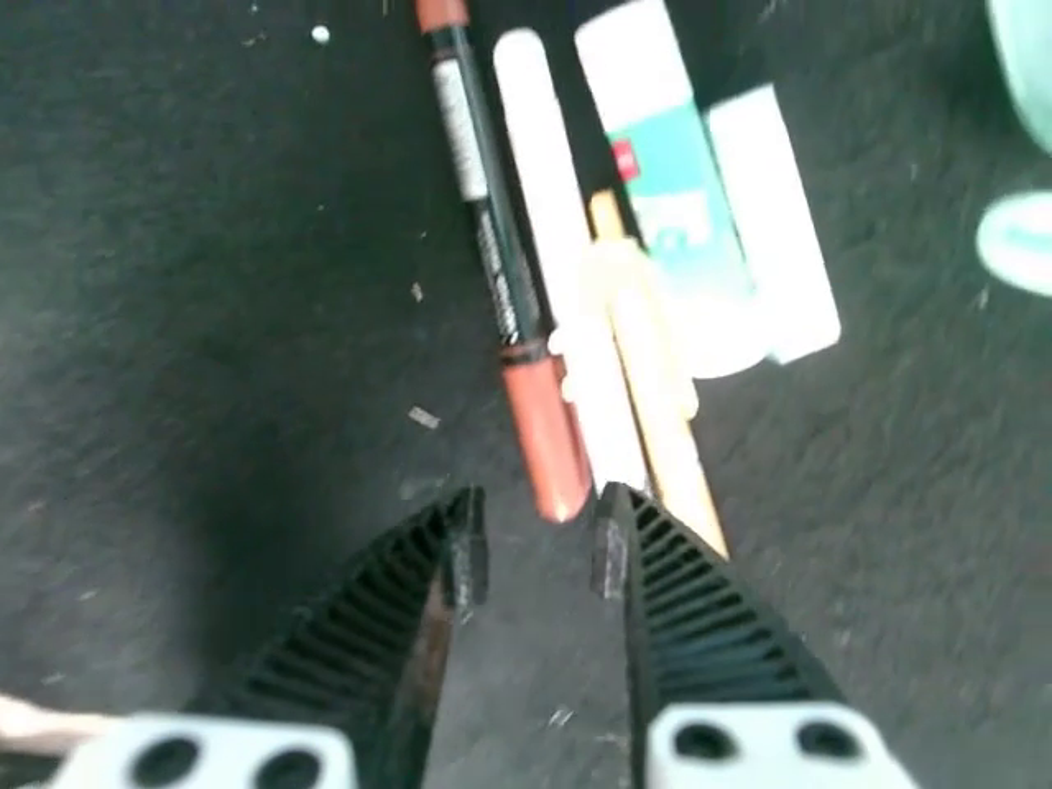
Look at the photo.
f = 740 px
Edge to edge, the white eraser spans 1.8 cm.
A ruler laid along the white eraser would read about 6.4 cm.
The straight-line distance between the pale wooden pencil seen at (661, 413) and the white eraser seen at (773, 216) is 5.4 cm.
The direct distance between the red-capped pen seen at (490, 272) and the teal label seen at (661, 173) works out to 4.5 cm.
